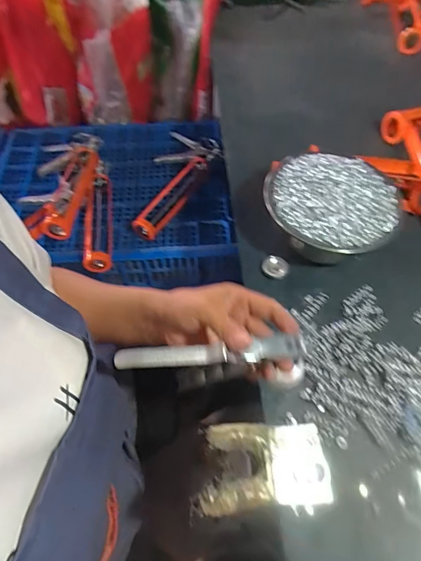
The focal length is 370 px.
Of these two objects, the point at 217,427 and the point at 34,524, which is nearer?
the point at 34,524

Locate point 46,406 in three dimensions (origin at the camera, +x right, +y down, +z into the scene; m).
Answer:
(-0.124, 0.095, 0.276)

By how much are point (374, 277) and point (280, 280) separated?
13.0cm

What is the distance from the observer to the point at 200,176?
0.890 meters

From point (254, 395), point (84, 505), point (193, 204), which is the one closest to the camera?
point (84, 505)

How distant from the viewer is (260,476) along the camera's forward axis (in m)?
0.369

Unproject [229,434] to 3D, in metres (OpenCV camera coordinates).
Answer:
(0.020, 0.161, 0.383)

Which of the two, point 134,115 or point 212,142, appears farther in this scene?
point 134,115

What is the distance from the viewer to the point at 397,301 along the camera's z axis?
19.58 inches

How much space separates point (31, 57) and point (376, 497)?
3.827 feet

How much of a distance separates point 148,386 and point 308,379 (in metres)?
0.221

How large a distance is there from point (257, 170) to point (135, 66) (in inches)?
23.01

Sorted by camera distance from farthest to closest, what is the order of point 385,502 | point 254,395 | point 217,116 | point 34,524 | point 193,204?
1. point 217,116
2. point 193,204
3. point 254,395
4. point 385,502
5. point 34,524

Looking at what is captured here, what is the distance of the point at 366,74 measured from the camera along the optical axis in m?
0.960

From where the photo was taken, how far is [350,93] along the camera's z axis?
103.6cm

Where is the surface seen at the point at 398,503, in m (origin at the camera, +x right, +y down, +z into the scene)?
(0.194, 0.230, 0.378)

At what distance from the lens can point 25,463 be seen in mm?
246

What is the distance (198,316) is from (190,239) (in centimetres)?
50.1

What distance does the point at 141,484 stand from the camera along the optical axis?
51.9 cm

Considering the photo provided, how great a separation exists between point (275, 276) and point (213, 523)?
0.353 metres

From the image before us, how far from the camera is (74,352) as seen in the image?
12.86 inches

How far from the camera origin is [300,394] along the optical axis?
43.8 centimetres

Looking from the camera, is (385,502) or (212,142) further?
(212,142)
